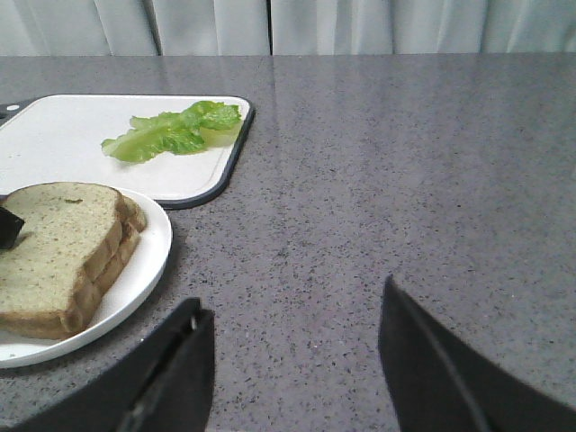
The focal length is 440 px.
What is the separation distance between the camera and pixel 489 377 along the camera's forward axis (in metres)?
0.074

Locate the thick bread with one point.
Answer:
(54, 243)

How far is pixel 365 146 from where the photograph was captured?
0.489m

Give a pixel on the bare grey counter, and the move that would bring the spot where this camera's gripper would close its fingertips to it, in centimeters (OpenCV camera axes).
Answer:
(404,181), offset (11.3, -5.5, 31.5)

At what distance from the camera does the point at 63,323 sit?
273mm

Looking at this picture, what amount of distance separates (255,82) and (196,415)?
59.9 centimetres

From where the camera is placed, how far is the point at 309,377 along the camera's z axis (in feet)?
0.880

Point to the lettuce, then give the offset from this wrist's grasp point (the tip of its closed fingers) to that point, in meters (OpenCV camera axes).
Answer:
(175,131), offset (-0.124, -0.113, 0.371)

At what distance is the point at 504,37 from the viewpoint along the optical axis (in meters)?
0.702

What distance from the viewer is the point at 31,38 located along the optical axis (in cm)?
77.3

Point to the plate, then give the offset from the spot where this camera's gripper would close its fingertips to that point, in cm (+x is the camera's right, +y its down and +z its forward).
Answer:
(148, 260), offset (-10.8, 1.1, 22.7)

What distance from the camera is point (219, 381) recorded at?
26.9cm

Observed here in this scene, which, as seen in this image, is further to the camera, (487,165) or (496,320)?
(487,165)

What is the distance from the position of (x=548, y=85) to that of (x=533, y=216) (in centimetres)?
31.4

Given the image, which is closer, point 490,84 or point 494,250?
point 494,250

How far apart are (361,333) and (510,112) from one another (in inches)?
15.15

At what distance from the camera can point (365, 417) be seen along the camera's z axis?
24.8 centimetres

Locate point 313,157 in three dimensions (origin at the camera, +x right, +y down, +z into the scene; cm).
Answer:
(3.0, -5.1, 47.5)

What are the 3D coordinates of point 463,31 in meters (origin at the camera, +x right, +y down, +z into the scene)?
(0.278, -0.273, 0.700)

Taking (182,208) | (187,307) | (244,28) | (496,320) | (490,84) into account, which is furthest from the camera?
(244,28)

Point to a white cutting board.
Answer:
[80, 145]

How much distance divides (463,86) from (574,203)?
269 millimetres
